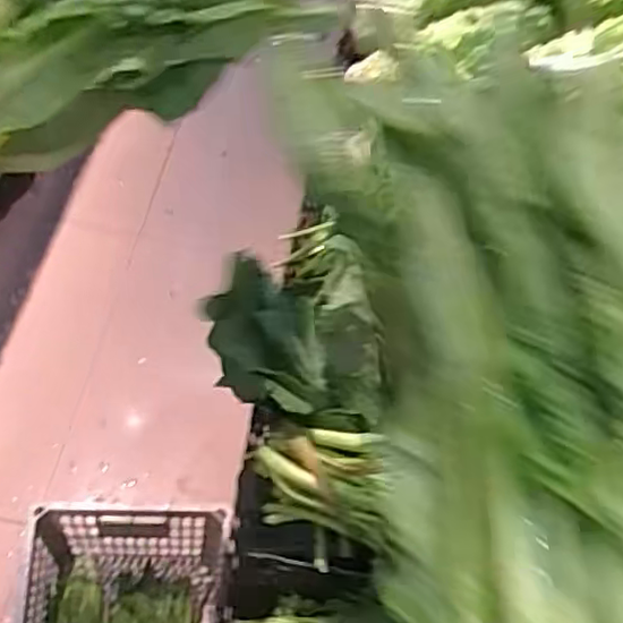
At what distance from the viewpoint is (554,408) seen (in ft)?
0.86

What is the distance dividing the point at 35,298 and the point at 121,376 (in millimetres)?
266

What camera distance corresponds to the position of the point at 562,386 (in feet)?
0.87

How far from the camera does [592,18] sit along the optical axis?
3.134 feet

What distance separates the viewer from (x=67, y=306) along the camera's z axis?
1599mm

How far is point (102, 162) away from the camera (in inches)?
64.98

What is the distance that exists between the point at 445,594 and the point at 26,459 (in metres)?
1.29

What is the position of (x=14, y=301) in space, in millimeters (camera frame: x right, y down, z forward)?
(-652, -20, 1507)

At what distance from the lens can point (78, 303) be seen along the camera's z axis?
1615mm

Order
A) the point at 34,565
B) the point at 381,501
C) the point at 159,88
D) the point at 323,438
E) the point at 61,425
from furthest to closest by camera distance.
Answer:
1. the point at 61,425
2. the point at 34,565
3. the point at 323,438
4. the point at 381,501
5. the point at 159,88

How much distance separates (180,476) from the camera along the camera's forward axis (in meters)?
1.41

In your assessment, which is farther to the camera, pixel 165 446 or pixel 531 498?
pixel 165 446

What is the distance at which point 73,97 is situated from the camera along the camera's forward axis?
39.0 cm

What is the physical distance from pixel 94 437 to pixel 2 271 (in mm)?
432

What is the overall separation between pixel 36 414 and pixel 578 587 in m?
1.36

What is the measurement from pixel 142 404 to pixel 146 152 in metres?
0.59

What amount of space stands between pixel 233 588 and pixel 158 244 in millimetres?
1257

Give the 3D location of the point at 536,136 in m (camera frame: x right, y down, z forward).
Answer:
(0.085, -0.066, 0.303)

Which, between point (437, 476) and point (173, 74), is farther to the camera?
point (173, 74)

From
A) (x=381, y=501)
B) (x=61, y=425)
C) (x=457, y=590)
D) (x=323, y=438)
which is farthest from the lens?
(x=61, y=425)

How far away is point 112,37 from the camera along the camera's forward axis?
40.5 centimetres

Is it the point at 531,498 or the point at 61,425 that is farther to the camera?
the point at 61,425

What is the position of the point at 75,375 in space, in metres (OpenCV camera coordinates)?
(-0.523, 0.143, 1.523)
